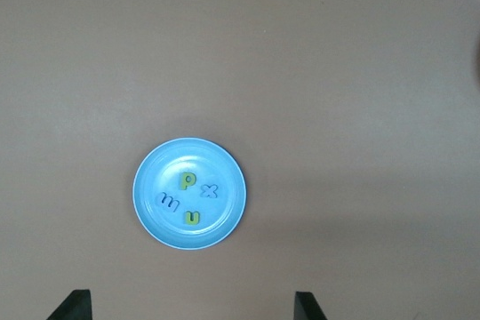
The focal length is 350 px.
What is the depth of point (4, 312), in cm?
66.1
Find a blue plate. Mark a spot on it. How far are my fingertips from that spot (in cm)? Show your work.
Where the fingertips would meet: at (192, 310), depth: about 16.4 cm
Blue plate: at (188, 188), depth: about 62.4 cm
Forward = object depth - fingertip depth = 62.4 - 16.4 = 46.0 cm
Right of the fingertips: about -3.6 cm
Down from the fingertips: about -4.9 cm
Straight-line distance = sqrt(forward^2 + right^2 + down^2) = sqrt(46.0^2 + (-3.6)^2 + (-4.9)^2) = 46.4 cm
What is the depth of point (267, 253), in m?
0.64
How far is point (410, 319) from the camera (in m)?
0.65
